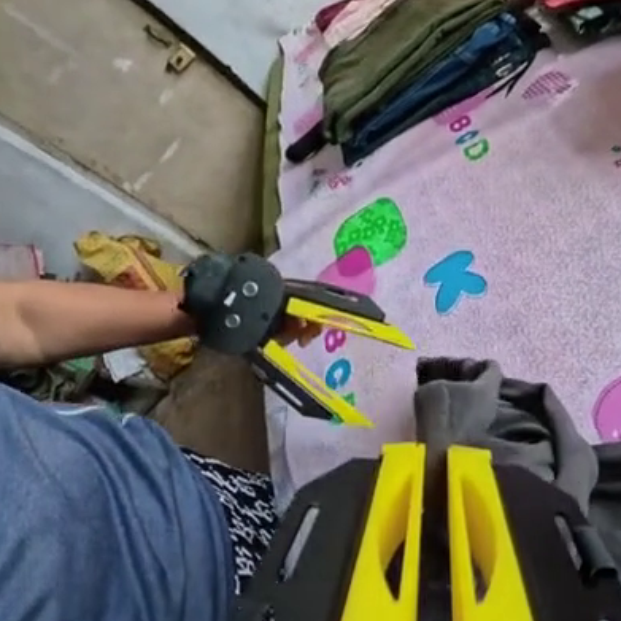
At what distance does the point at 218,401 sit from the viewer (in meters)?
2.368

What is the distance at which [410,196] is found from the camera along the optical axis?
75.5 centimetres

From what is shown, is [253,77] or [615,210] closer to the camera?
[615,210]

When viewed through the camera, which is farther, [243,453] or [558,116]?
[243,453]

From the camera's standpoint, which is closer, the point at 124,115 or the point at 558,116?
the point at 558,116

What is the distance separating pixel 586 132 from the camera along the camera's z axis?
22.75 inches

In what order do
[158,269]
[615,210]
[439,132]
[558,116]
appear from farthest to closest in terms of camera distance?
[158,269]
[439,132]
[558,116]
[615,210]

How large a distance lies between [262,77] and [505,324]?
6.705 ft

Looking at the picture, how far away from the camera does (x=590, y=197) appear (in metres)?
0.516

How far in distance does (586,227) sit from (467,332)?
0.679 ft

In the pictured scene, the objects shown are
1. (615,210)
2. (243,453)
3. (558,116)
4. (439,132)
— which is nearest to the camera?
(615,210)

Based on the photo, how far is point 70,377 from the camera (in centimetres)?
250.3

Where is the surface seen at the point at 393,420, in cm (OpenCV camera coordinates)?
(10.2, 13.6, 54.6)

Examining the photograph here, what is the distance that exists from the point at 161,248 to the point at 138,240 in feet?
0.479

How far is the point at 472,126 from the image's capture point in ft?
2.482

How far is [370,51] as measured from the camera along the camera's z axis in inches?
35.69

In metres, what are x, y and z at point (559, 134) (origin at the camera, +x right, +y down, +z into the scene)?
(0.358, -0.296, 0.612)

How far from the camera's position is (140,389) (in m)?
2.817

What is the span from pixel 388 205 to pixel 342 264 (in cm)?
13.1

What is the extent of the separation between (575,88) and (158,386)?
2651 millimetres

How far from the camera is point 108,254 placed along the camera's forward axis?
2.461 meters

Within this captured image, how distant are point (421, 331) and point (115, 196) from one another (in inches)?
92.04

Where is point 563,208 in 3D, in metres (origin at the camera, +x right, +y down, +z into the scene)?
(0.322, -0.153, 0.537)
